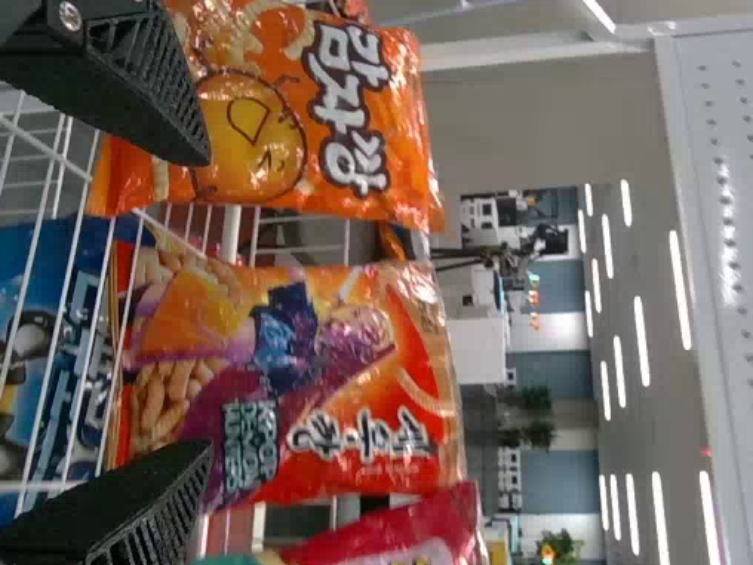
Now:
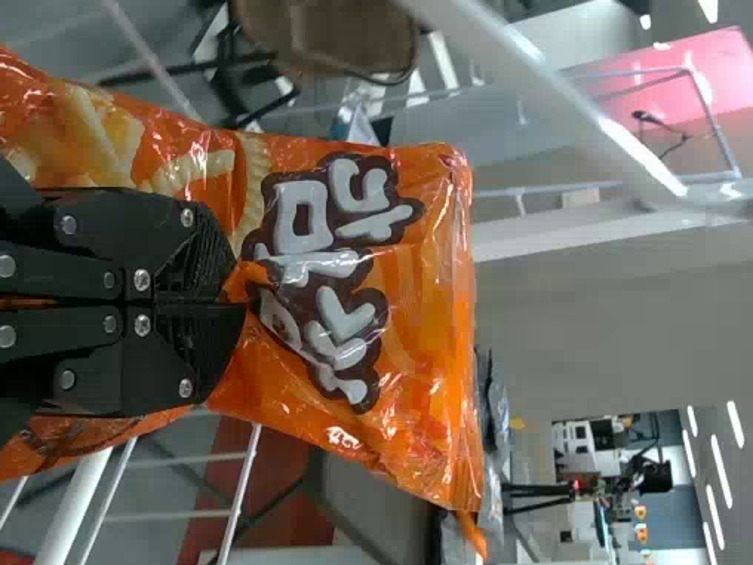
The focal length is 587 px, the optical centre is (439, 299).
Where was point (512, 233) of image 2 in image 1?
[505, 47]
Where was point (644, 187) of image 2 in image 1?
[587, 22]
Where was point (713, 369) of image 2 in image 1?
[614, 153]
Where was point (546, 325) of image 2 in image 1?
[473, 104]
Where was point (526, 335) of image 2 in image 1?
[455, 114]
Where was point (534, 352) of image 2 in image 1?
[460, 129]
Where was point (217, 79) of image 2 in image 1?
out of view
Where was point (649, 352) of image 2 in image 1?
[562, 134]
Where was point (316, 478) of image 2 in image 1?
[292, 229]
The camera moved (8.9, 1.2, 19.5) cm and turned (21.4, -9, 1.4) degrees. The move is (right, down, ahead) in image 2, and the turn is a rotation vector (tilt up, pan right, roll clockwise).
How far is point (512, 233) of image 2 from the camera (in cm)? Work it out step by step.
Same point in image 1: (505, 47)
Lens distortion: small
With the camera's turn undone = (505, 47) rotated by (-21.4, 9, -1.4) degrees = (589, 275)
Parallax in x = 589 − 512 = 77 px
Pixels from centre = 589 − 439 = 150 px
Depth = (focal length × move right − pixels from centre × move ahead) ÷ parallax = (587 × 8.9 − 150 × 19.5) ÷ 77 = (5224.3 − 2925) ÷ 77 = 2299.3 ÷ 77 = 29.9 cm
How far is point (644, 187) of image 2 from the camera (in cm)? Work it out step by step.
Same point in image 1: (587, 22)
Lens distortion: small
With the camera's turn undone = (587, 22) rotated by (-21.4, 9, -1.4) degrees = (667, 248)
Parallax in y = 248 − 187 = 61 px
Pixels from centre = 248 − 299 = -51 px
Depth = (focal length × move down − pixels from centre × move ahead) ÷ parallax = (587 × 1.2 − (-51) × 19.5) ÷ 61 = (704.4 − (-994.5)) ÷ 61 = 1698.9 ÷ 61 = 27.9 cm
